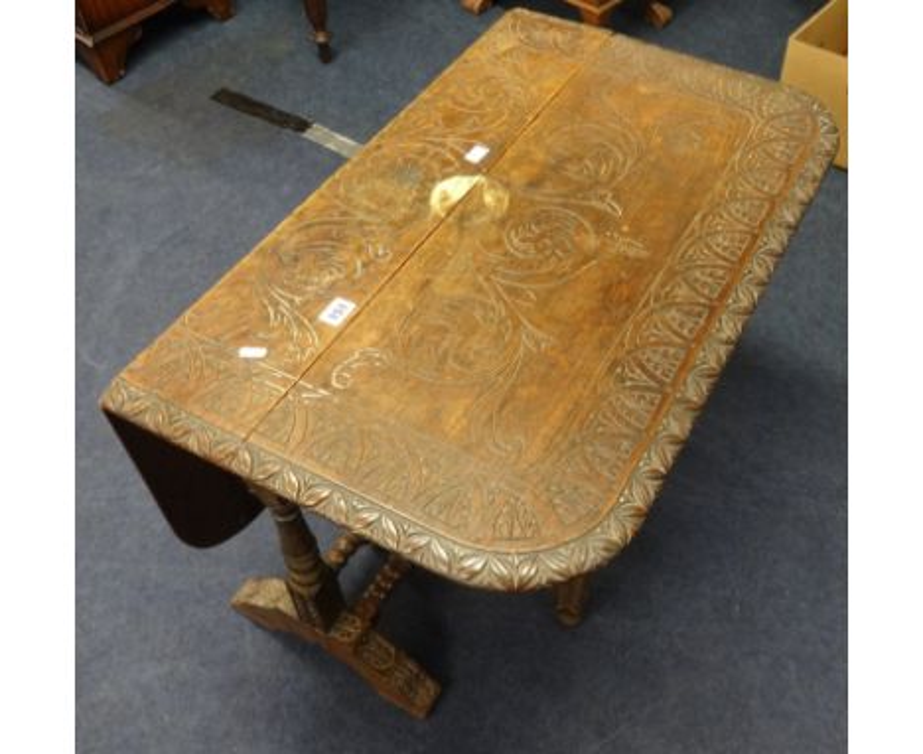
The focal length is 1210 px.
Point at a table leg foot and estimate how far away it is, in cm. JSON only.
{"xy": [344, 644], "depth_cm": 170.3}
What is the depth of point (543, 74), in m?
1.734
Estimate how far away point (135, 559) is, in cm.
192.0
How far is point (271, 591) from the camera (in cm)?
178.0
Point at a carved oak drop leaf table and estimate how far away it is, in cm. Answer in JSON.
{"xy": [476, 330], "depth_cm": 142.5}
